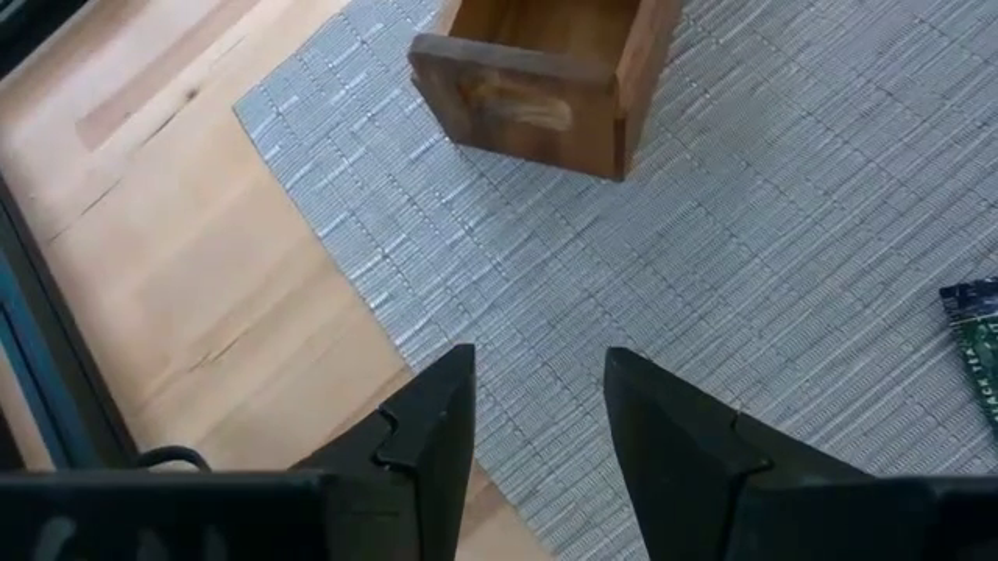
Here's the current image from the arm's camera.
The dark sachet within 24 cm of the fingers' ends?
1) Yes
2) No
1
